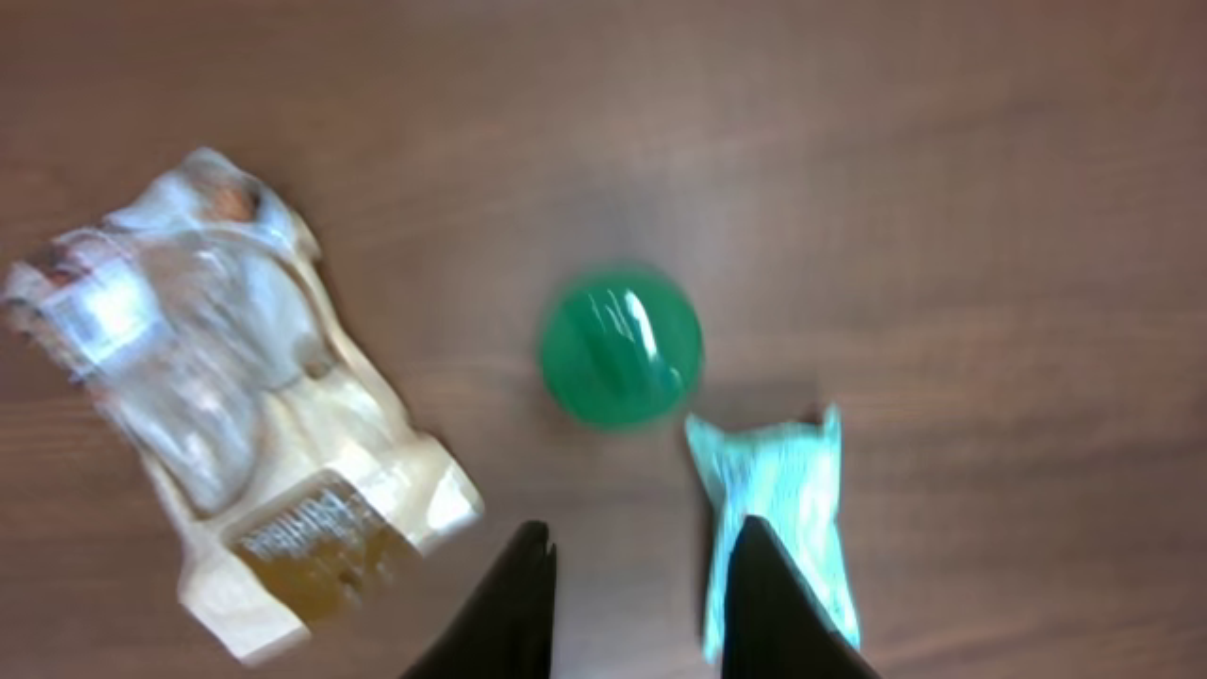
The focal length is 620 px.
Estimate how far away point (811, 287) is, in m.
0.32
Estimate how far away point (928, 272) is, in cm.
32.2
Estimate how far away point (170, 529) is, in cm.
32.3
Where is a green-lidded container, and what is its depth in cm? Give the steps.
Location: (623, 342)
Edge pixels: (544, 372), (696, 321)
Apparent size = √((696 - 544)² + (372 - 321)²) = 160 px
True size ≈ 6.2 cm
Distance = focal length · true size / apparent size = 620 · 6.2 / 160 = 24.0 cm
